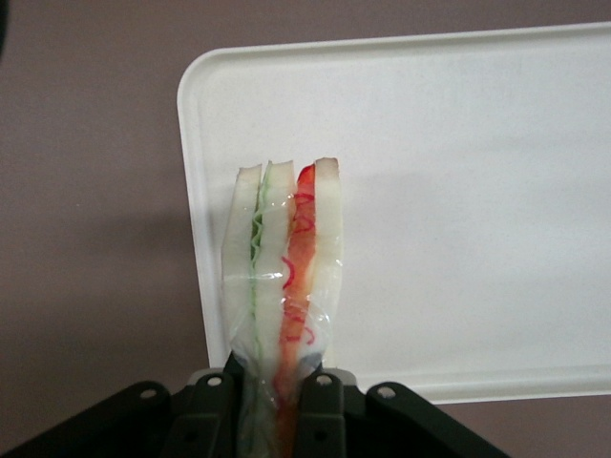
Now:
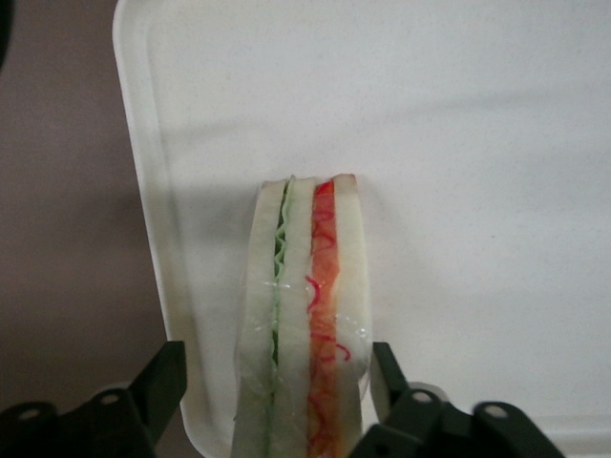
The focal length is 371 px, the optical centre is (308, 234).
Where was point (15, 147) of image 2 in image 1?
[97, 171]
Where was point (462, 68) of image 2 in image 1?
[412, 122]
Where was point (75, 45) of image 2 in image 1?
[146, 102]
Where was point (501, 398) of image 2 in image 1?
[446, 356]
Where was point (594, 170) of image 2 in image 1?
[502, 192]
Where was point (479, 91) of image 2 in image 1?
[424, 138]
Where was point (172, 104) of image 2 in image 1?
[213, 143]
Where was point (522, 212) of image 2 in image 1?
[456, 220]
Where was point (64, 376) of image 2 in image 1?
[120, 343]
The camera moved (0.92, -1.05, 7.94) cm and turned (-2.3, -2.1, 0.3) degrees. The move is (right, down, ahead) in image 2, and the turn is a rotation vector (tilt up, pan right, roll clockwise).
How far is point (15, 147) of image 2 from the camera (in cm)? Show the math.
Same point in image 1: (97, 171)
Lens distortion: small
With the camera's turn undone = (97, 171) rotated by (2.3, 2.1, -0.3) degrees = (113, 158)
Parallax in x = 113 - 15 = 98 px
Pixels from centre = 113 - 308 = -195 px
Depth = (focal length * move right - pixels from centre * move ahead) / parallax = (371 * 0.92 - (-195) * 7.94) / 98 = (341.32 - (-1548.3)) / 98 = 1889.62 / 98 = 19.3 cm
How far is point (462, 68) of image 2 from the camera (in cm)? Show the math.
Same point in image 1: (412, 122)
Lens distortion: small
With the camera's turn undone = (412, 122) rotated by (2.3, 2.1, -0.3) degrees = (428, 104)
Parallax in y = 104 - 68 = 36 px
Pixels from centre = 104 - 234 = -130 px
Depth = (focal length * move down - pixels from centre * move ahead) / parallax = (371 * (-1.05) - (-130) * 7.94) / 36 = (-389.55 - (-1032.2)) / 36 = 642.65 / 36 = 17.9 cm
